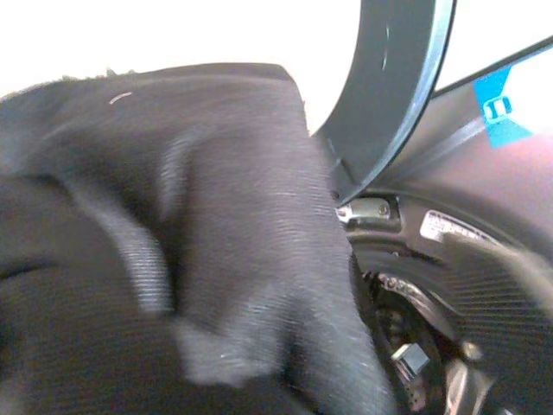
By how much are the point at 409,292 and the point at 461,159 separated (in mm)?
129

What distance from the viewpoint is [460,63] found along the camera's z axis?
278 millimetres

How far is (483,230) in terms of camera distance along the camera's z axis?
0.268 metres

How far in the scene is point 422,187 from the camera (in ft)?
1.001

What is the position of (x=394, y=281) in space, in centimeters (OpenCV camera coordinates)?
(11.5, 6.9, 32.3)

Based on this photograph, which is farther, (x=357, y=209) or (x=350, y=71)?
(x=357, y=209)

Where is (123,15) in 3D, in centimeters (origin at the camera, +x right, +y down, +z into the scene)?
(-11.7, -15.0, 25.8)

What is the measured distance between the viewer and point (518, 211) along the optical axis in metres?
0.252

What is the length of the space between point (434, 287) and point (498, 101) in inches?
6.40

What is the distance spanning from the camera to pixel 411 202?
31.2cm

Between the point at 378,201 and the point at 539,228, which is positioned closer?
the point at 539,228

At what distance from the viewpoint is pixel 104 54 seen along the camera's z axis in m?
0.276

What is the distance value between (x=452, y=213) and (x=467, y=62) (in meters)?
0.126

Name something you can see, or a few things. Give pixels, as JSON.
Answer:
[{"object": "blurred black garment", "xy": [156, 260]}]

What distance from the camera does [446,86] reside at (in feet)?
0.957

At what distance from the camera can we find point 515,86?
26.1 centimetres

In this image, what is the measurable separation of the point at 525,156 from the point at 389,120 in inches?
4.14
